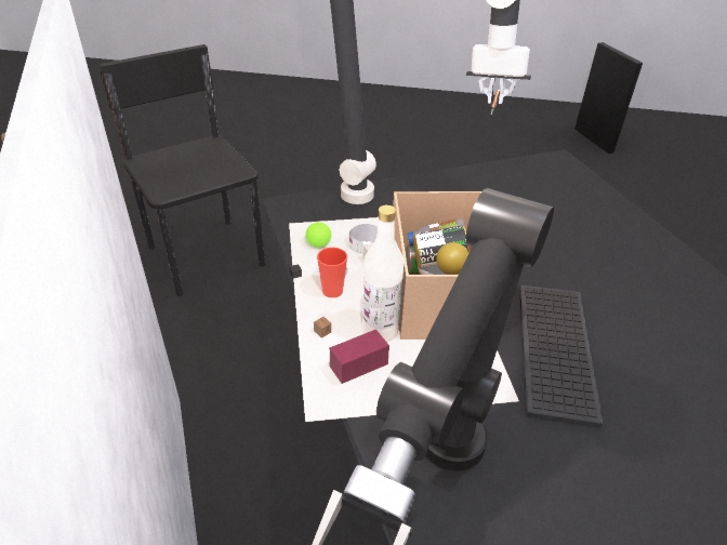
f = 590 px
I'd like the distance from the camera to the keyboard @ [557, 357].
Answer: roughly 1.18 m
Does the cup @ [332, 273] appear closer to the camera than the spot at [71, 105] in this picture?
Answer: nope
Compare the depth of the can @ [362, 236] and the spot at [398, 287]. Which is farther?
Answer: the can @ [362, 236]
Estimate how far from the lens the spot at [448, 176] is.
Answer: roughly 1.74 m
